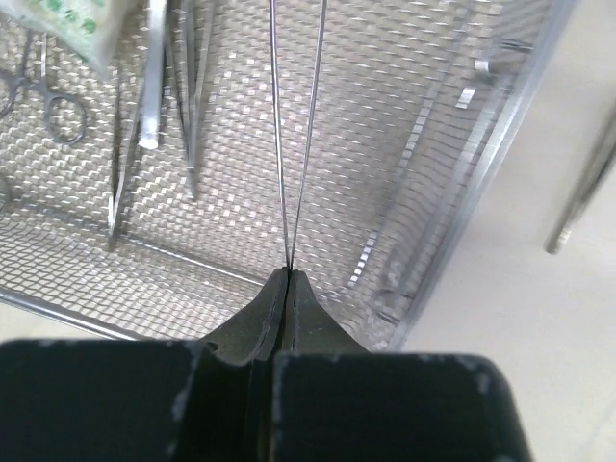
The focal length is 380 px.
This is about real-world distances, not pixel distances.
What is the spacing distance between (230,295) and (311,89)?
0.14 meters

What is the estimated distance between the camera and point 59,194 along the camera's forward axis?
0.23 m

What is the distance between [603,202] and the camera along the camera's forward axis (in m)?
0.21

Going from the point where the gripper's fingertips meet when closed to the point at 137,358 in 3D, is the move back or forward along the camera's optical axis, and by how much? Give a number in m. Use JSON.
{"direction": "back", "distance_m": 0.116}

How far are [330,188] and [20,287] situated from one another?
0.18 m

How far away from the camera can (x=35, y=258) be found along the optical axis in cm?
22.9

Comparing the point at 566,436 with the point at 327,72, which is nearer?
the point at 327,72

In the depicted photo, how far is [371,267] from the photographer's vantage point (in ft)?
0.77

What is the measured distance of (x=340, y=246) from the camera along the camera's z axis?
0.23m

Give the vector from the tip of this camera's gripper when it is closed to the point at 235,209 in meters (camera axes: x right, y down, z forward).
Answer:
(-0.037, -0.032, 0.080)

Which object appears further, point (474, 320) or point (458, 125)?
point (474, 320)

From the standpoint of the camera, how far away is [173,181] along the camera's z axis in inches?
8.91

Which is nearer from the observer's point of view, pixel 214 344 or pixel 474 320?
pixel 214 344

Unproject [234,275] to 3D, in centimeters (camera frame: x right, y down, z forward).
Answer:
(-4.7, 2.7, 24.3)

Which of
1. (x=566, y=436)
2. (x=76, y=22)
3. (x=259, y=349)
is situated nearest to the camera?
(x=259, y=349)

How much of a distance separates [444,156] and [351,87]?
0.06 m

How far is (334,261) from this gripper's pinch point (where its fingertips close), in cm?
9.0

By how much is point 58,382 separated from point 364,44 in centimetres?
20.6

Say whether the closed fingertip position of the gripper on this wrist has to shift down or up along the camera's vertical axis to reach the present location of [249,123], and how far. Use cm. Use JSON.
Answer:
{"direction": "up", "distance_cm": 8.0}

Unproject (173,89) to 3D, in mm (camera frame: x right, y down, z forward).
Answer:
(-74, -80, 208)

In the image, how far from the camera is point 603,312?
0.770 feet

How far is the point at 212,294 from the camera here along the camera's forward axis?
249 millimetres

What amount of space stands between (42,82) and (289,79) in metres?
0.14

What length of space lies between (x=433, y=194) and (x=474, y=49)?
80 millimetres

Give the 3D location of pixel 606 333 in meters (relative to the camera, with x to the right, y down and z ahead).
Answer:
(0.193, 0.064, 0.239)

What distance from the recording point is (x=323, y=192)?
0.730 feet

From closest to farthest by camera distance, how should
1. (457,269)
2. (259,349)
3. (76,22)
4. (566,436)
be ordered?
(259,349) < (76,22) < (457,269) < (566,436)
